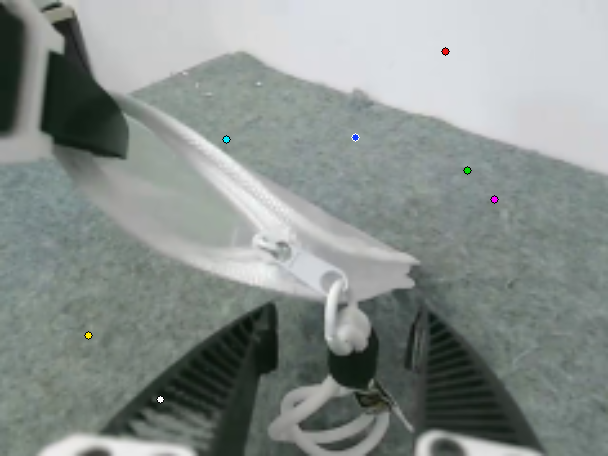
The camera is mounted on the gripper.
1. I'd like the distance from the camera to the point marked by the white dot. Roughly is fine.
9 cm.
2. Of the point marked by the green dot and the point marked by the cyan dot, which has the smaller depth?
The point marked by the green dot.
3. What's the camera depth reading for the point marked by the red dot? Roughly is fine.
41 cm.
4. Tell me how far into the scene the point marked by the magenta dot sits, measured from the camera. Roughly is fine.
33 cm.
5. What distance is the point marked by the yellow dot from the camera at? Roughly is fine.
28 cm.
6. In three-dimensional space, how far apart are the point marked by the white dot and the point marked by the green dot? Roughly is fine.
33 cm.
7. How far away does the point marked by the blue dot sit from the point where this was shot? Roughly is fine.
42 cm.
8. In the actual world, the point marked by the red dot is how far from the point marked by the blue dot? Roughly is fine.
12 cm.
